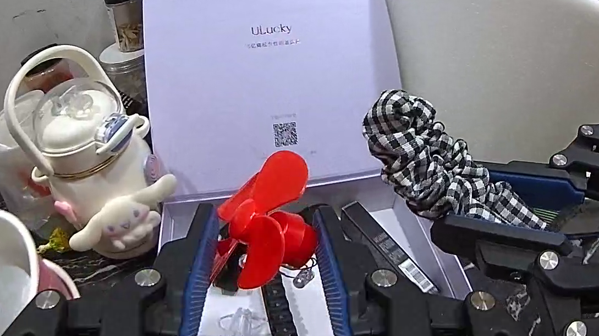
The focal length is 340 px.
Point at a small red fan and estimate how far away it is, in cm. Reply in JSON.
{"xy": [277, 239], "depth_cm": 10.2}
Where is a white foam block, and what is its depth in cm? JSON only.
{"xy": [518, 58], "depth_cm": 20.0}
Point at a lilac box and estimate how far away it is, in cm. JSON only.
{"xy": [268, 31], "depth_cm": 28.0}
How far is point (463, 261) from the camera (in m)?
0.26
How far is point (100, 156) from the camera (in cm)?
21.8
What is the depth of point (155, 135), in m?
0.27
